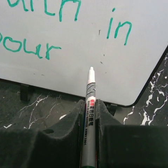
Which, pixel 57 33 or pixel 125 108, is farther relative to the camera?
pixel 125 108

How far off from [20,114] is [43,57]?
0.11 metres

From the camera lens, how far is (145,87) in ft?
0.86

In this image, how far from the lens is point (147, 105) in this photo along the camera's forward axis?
32.7 cm

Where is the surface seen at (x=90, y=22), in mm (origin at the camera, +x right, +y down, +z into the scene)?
(9, -84, 207)

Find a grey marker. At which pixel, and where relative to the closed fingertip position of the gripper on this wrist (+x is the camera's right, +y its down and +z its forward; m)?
[90, 91], offset (0.000, -0.012, 0.006)

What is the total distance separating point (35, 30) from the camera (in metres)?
0.22

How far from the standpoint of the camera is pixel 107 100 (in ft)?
0.92

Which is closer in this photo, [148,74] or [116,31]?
[116,31]

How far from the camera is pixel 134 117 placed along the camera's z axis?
12.30 inches

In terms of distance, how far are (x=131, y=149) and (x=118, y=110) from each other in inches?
11.56

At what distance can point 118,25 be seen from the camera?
0.21 metres

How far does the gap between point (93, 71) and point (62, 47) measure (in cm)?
7.4

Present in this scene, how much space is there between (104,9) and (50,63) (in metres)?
0.11

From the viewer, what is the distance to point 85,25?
210 millimetres

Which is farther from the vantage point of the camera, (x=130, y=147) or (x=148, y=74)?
(x=148, y=74)

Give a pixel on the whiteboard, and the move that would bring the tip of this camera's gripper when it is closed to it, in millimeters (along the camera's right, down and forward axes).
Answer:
(65, 75), offset (-36, -33, 107)

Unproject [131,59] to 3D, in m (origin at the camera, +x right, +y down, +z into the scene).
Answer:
(0.074, -0.039, 0.232)

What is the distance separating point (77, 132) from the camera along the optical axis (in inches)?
3.51
